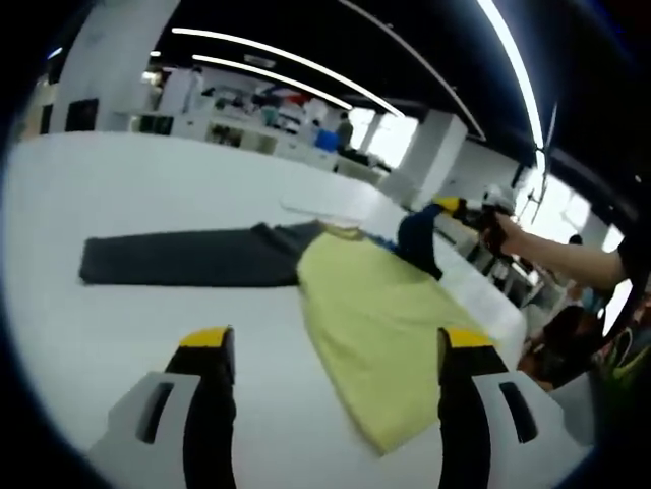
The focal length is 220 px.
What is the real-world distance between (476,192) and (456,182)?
1.818 ft

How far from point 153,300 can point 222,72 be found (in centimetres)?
666.9

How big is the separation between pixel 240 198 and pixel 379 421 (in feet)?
1.548

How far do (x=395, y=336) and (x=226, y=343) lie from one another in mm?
237

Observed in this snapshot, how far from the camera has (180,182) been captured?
1.279 ft

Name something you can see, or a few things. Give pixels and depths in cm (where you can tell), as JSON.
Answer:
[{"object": "dark grey stretch", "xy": [188, 258], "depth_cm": 23.0}, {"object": "table", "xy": [122, 194]}, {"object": "yellow-green template sheet", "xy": [381, 326], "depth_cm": 27.1}]

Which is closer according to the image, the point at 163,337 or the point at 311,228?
the point at 163,337

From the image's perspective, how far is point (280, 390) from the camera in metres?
0.150

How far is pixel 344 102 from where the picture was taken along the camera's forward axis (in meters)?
5.709

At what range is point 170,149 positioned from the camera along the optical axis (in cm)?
55.3

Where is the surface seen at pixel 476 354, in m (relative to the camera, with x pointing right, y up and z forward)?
(0.065, -0.052, 0.072)

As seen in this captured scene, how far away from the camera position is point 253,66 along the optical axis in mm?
4230

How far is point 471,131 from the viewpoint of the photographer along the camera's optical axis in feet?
12.515

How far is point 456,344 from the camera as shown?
0.276 ft

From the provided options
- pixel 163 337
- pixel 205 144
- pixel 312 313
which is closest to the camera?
pixel 163 337

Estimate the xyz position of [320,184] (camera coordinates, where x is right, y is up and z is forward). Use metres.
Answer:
(-0.052, 0.214, 0.837)

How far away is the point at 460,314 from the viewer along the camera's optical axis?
381 mm

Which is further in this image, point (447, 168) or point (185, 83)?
point (447, 168)
